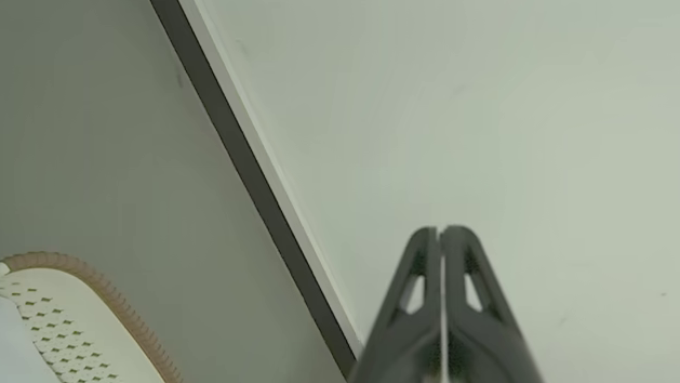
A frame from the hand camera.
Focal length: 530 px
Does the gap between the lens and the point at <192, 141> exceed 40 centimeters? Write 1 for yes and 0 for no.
1
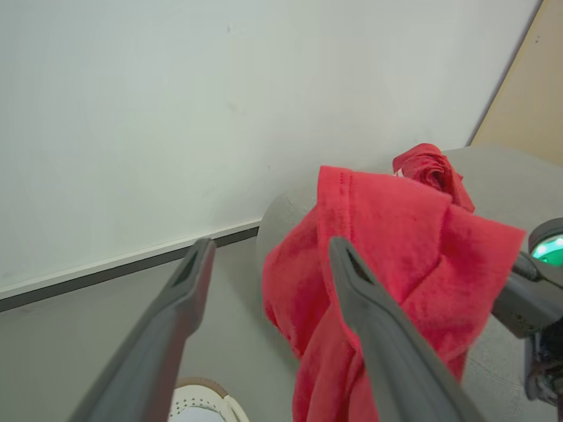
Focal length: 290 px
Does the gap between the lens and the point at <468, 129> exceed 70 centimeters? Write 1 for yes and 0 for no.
1
